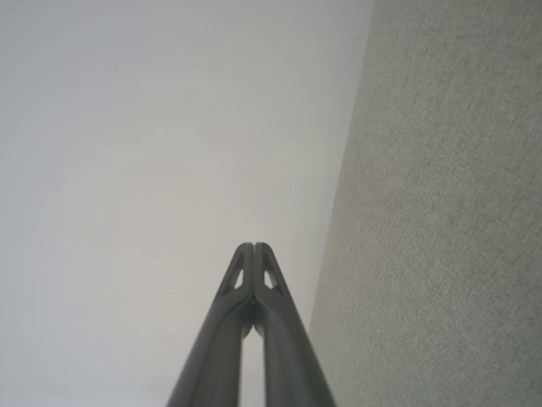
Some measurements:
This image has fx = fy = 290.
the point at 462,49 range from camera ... 170 millimeters.
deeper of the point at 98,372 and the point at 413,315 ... The point at 98,372.
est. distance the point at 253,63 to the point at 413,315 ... 418 millimeters.
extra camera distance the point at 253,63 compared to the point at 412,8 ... 237 millimeters.
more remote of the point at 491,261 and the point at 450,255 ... The point at 450,255.
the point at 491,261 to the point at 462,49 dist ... 121 millimeters.
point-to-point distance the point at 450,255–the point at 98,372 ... 822 millimeters.
